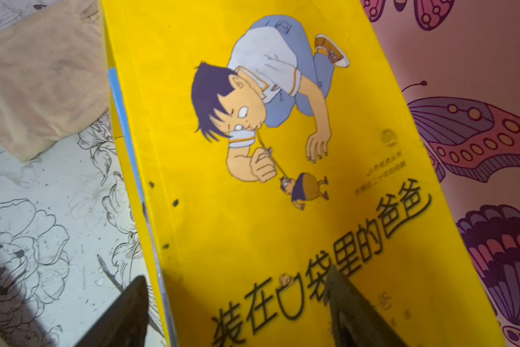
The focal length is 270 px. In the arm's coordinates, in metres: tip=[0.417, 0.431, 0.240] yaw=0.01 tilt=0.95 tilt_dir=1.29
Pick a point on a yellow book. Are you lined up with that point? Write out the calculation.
Yellow book: at (286, 180)
Going straight down, the gripper lands at: (226, 288)
Offset right in the picture ≈ 0.024 m
Offset up in the picture ≈ 0.041 m
Picture right, in the arm's axes = (cos(yaw), sin(yaw)) = (cos(0.01), sin(0.01)) = (1.000, 0.010)
Picture up, in the arm's axes = (-sin(yaw), cos(yaw)) = (-0.010, 1.000)
Move = offset right × picture right + offset up × picture up = 0.024 × (1.000, 0.010) + 0.041 × (-0.010, 1.000) = (0.024, 0.041) m
New position = tip + move = (0.417, 0.431) + (0.024, 0.041) = (0.441, 0.472) m
Distance to move = √(0.024² + 0.041²) = 0.048 m
Lined up (within 0.02 m)? 0.048 ≥ 0.02, so no
